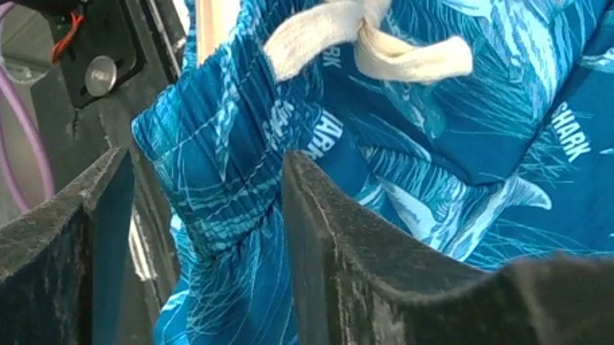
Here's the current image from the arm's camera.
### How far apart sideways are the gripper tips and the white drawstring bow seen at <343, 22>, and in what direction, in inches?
right: 1.6 in

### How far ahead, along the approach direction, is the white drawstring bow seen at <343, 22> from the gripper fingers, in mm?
51 mm

